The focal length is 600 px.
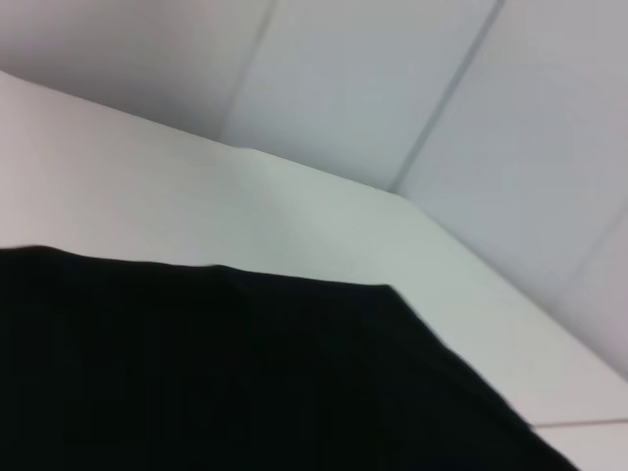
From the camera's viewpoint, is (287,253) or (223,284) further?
(287,253)

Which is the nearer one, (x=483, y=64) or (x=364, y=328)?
(x=364, y=328)

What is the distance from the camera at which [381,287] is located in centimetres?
67.8

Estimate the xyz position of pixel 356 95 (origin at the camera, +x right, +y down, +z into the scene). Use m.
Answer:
(0.085, -0.249, 1.037)

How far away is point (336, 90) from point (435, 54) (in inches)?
8.16

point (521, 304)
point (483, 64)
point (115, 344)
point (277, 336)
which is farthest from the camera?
point (483, 64)

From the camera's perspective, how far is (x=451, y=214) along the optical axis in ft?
3.62

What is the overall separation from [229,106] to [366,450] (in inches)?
25.25

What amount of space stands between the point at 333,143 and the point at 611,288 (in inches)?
19.84

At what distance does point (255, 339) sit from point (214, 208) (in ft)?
0.76

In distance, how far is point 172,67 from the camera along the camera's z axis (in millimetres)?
852

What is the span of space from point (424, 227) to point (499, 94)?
0.890ft

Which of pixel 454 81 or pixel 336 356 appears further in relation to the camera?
pixel 454 81

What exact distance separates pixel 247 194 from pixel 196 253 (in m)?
0.22

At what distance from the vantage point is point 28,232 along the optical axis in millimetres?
457

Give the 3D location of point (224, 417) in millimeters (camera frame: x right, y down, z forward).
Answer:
(-53, 113, 381)

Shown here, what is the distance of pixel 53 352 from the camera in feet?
1.18

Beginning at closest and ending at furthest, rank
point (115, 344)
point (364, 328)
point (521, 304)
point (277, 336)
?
point (115, 344) < point (277, 336) < point (364, 328) < point (521, 304)

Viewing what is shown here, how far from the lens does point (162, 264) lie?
503 millimetres

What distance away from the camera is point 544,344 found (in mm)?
811

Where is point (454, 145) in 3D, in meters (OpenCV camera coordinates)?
(0.275, -0.175, 1.119)

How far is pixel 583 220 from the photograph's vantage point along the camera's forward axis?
0.94 m

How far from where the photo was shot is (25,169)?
0.54 meters
